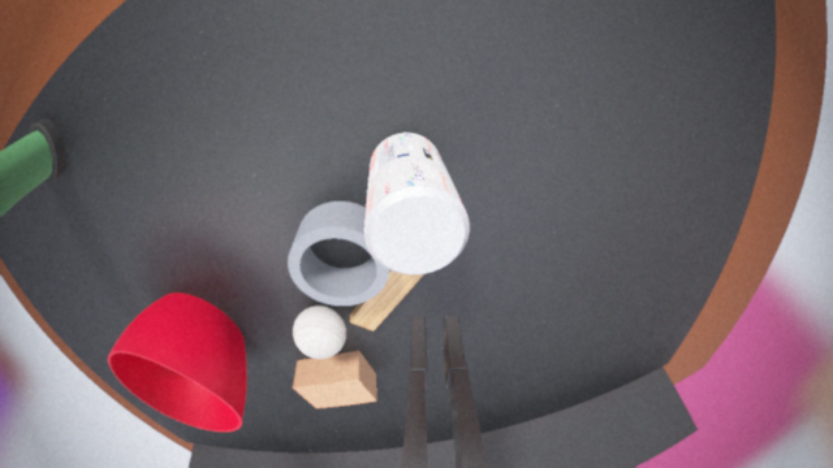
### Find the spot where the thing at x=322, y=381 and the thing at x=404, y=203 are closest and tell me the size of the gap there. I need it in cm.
26.2

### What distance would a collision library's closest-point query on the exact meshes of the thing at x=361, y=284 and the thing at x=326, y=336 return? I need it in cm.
3.8

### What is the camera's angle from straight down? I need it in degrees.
34

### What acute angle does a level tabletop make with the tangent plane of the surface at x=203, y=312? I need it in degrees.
71

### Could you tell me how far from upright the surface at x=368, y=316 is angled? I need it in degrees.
90

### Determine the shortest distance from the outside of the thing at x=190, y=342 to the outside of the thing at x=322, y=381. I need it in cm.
7.2

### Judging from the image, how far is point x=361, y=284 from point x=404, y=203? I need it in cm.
17.3

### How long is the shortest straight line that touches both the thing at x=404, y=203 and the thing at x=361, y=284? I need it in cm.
2.7

